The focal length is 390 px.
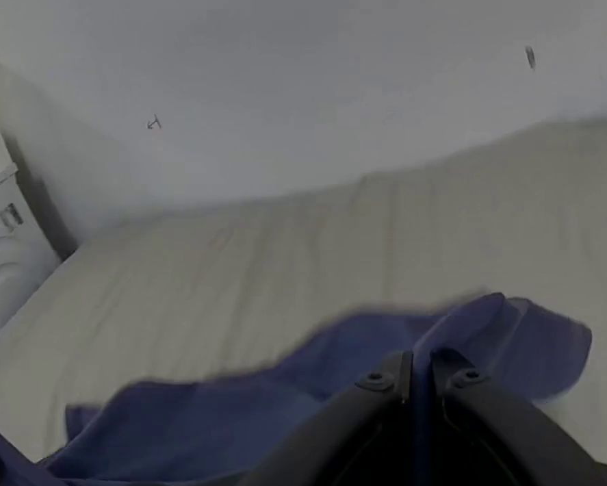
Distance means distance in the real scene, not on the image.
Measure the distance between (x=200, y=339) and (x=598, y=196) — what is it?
25.11 inches

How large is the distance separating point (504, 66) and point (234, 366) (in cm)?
79.8

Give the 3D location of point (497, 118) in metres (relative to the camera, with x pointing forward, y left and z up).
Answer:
(0.791, -0.444, 0.288)

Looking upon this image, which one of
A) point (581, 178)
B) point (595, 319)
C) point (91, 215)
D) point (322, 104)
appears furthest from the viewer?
point (91, 215)

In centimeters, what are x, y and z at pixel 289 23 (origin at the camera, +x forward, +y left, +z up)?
(79.7, 5.6, 48.6)

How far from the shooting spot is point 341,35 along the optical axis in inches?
30.84

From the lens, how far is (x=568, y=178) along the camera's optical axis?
537 mm

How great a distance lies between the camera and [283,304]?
1.872 feet

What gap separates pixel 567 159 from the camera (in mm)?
580

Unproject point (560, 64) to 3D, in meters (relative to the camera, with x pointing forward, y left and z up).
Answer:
(0.675, -0.566, 0.404)

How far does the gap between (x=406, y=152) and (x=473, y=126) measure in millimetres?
175

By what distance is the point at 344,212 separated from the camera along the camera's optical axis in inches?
29.50

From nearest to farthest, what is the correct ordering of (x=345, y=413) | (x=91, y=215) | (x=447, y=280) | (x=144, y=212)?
(x=345, y=413) → (x=447, y=280) → (x=144, y=212) → (x=91, y=215)

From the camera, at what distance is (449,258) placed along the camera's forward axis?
0.509 metres

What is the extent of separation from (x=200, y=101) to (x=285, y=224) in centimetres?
43.1

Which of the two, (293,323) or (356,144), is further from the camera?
(356,144)

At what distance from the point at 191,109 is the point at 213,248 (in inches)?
15.79

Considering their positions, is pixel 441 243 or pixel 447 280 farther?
pixel 441 243

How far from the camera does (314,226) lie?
74.4 cm

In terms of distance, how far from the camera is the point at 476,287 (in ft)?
1.450

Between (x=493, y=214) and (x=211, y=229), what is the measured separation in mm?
625

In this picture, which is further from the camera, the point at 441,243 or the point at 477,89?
the point at 477,89

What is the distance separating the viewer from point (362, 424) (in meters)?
0.077
